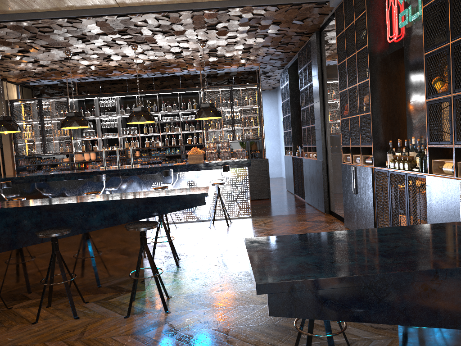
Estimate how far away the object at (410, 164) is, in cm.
434.1
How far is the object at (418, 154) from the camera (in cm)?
435.8
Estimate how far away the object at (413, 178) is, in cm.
508.9
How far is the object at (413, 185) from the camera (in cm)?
487.9
